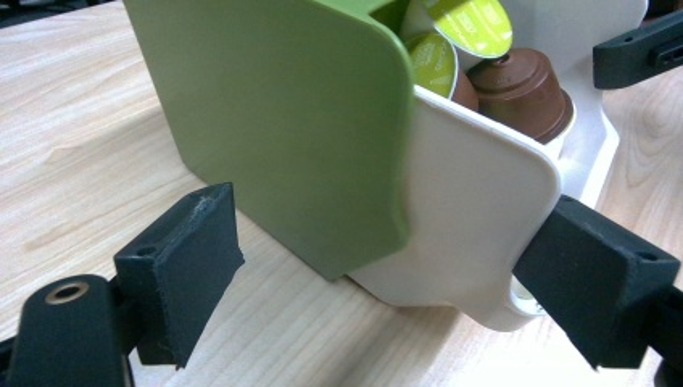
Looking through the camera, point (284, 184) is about 14 cm away.
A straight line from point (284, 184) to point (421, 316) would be 9 cm long.
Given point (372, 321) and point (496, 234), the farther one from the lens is point (372, 321).
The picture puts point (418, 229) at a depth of 11 cm.
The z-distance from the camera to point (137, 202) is 20 cm.
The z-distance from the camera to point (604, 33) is 16 cm.
